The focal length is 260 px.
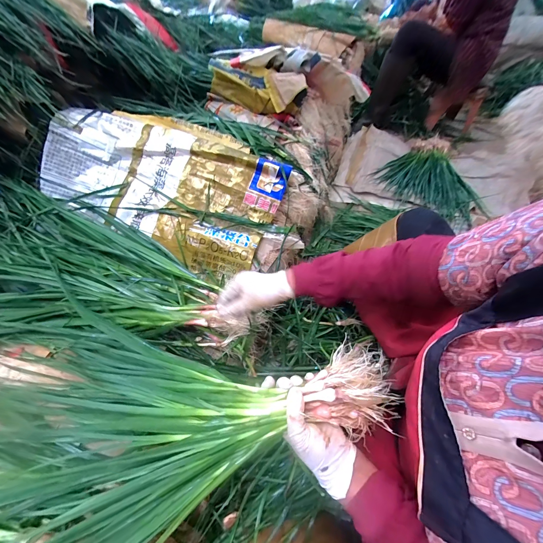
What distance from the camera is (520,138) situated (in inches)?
59.10

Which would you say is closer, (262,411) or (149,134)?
(262,411)

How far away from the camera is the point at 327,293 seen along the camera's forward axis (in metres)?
0.424

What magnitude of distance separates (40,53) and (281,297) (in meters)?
0.706

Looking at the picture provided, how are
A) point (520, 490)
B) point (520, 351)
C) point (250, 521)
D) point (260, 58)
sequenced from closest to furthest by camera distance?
1. point (520, 490)
2. point (520, 351)
3. point (250, 521)
4. point (260, 58)

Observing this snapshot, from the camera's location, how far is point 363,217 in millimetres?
987

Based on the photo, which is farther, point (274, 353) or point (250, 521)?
point (274, 353)

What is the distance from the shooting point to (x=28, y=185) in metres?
0.638

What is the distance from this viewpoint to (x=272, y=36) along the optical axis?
1481 mm

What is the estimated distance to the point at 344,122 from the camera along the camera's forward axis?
124.5 centimetres

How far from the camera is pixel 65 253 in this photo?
619 millimetres

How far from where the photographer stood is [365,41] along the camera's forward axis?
1461 mm

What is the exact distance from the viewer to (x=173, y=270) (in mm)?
622

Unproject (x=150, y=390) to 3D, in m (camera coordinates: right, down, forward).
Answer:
(-0.182, 0.178, 0.392)

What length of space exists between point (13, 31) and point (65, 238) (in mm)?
409

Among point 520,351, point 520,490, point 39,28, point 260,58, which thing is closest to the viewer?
point 520,490

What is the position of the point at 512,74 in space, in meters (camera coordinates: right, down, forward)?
(1.770, -1.449, 1.923)

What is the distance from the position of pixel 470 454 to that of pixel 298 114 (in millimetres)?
970

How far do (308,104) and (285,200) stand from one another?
0.426m

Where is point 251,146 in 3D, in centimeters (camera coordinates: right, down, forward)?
(-5.8, -36.8, 76.9)

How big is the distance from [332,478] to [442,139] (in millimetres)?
1749

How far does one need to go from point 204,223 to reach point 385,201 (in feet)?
2.792

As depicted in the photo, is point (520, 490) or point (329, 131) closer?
point (520, 490)
